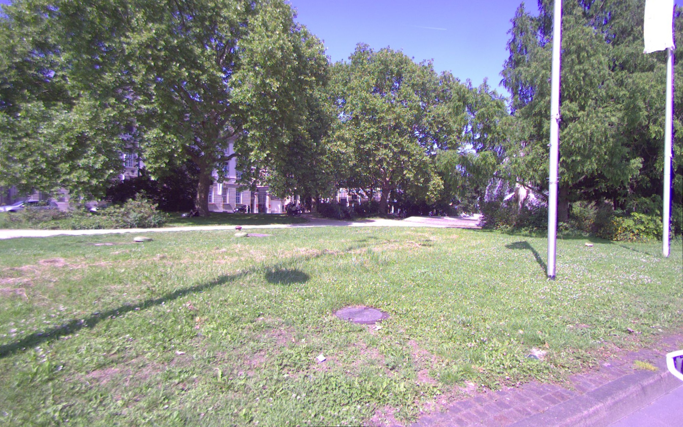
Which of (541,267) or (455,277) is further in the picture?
(541,267)

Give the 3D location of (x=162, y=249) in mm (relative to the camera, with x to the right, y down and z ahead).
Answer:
(-3501, 626, 6731)

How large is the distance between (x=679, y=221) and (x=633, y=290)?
48.9 ft

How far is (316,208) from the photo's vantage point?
42.8 meters

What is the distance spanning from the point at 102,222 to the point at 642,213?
84.7 ft

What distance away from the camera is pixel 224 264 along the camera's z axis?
226 inches

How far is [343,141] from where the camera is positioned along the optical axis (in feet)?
95.9

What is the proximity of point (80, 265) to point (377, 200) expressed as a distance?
43.5m

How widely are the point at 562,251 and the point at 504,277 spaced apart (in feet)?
18.1

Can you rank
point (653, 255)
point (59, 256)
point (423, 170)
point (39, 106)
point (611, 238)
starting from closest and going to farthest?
point (59, 256)
point (653, 255)
point (611, 238)
point (39, 106)
point (423, 170)

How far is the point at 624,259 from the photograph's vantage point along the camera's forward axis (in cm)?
948

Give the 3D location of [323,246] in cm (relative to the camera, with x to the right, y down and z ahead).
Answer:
(-48, 69, 825)

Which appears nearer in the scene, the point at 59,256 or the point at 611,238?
the point at 59,256

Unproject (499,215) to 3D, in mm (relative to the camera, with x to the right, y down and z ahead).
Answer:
(9619, -67, 21612)

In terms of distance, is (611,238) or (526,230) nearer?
(611,238)

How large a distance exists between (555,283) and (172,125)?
20.3 metres

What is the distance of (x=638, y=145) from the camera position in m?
19.4

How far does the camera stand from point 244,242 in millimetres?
8660

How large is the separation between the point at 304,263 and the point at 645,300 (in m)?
5.35

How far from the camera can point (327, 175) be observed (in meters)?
27.0

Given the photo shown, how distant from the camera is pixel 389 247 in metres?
8.89

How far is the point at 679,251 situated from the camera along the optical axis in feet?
40.0

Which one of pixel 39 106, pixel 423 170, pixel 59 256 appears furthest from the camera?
pixel 423 170
